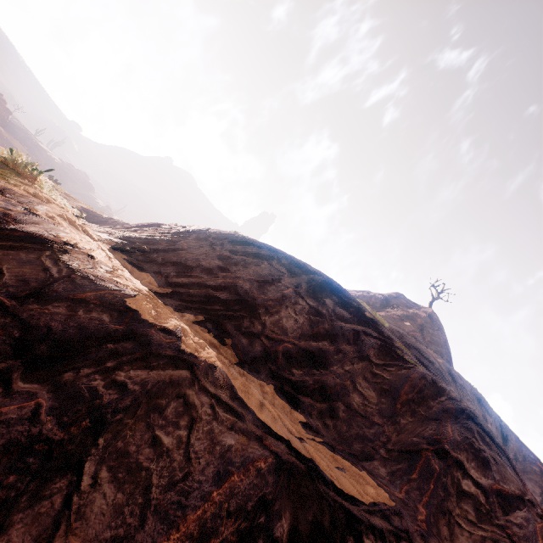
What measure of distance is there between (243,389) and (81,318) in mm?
1329

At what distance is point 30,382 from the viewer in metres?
1.49

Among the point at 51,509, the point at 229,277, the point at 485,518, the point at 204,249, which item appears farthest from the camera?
the point at 204,249

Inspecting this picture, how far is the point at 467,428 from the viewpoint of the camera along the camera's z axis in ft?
11.4

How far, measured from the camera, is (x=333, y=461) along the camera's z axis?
264 cm

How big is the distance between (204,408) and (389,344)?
4.38 m

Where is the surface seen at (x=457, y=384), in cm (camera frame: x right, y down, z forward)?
(986, 600, 1438)

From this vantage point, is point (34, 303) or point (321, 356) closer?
point (34, 303)

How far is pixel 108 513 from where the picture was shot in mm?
1288

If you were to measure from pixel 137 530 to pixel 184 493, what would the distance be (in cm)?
24

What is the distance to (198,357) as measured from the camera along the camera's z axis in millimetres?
2117

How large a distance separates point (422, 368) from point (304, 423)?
307cm

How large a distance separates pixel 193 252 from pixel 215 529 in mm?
4757

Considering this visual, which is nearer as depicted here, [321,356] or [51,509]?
[51,509]

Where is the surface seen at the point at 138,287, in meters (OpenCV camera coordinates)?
(-1.34, 0.16, 2.73)

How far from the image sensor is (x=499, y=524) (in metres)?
2.48

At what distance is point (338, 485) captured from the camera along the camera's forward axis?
6.83ft

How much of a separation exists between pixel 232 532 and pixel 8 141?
82133 millimetres

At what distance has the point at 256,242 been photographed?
22.8 ft

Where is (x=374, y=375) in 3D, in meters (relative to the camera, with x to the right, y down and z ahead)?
(1.63, 1.64, 4.29)

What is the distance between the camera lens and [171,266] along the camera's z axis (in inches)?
197

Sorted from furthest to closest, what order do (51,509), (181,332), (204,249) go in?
(204,249)
(181,332)
(51,509)

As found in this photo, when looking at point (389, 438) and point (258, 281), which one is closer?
point (389, 438)
